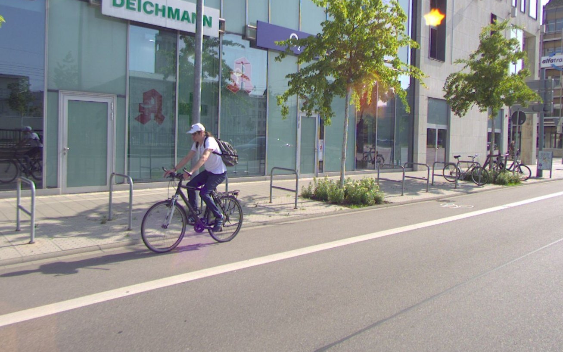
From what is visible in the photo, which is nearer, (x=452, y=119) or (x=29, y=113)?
(x=29, y=113)

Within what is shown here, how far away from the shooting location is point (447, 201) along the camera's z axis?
472 inches

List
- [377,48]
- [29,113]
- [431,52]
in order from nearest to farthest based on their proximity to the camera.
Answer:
[29,113], [377,48], [431,52]

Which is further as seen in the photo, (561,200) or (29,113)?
(561,200)

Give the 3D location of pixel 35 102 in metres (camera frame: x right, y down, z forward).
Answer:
(-5.63, -1.62, 9.31)

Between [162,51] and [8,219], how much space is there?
10.3 m

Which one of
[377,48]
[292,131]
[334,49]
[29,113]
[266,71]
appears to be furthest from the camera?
[292,131]

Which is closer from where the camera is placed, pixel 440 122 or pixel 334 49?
pixel 334 49

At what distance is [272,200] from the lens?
10537mm

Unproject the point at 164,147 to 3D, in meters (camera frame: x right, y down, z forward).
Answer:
(-9.21, -2.12, 32.90)

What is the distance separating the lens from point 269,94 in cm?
1430

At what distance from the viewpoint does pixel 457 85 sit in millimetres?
20188

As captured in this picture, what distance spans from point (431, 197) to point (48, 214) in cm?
994

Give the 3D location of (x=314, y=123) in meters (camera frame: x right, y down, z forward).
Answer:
(1.21, -1.92, 16.02)

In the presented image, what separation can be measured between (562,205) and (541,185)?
5952 mm

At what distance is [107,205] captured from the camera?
873 cm

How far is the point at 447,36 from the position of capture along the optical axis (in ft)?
73.0

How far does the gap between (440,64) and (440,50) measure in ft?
3.62

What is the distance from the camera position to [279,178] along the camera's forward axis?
14945mm

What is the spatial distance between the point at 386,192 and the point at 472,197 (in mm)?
2440

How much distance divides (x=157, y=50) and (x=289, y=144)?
619cm

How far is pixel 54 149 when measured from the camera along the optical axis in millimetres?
9710

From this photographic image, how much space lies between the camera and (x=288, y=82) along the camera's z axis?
1050 centimetres
